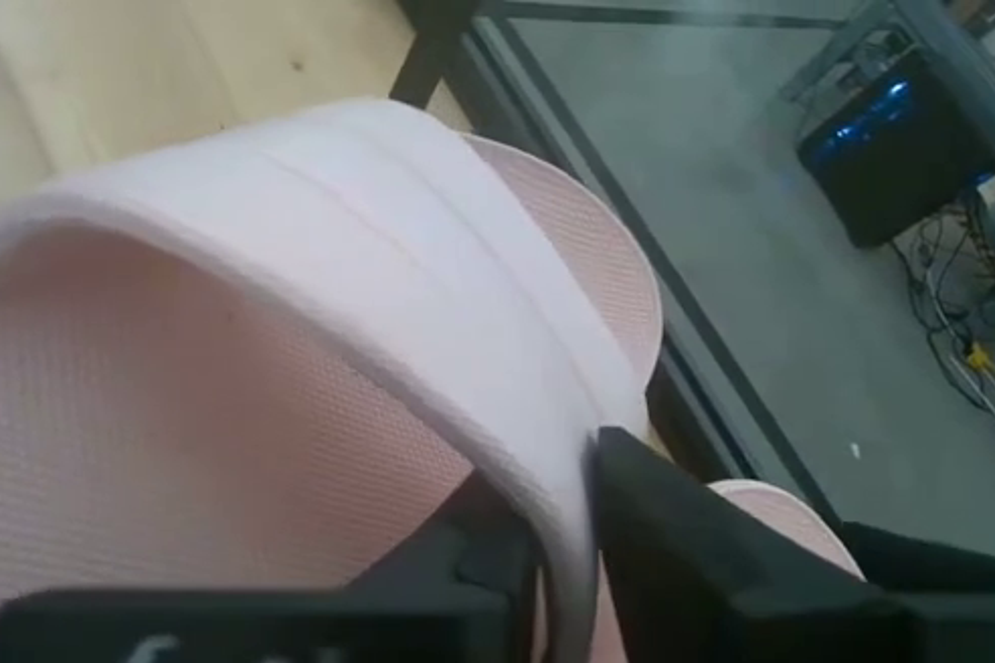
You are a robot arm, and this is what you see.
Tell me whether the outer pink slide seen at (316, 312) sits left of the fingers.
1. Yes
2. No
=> 1.
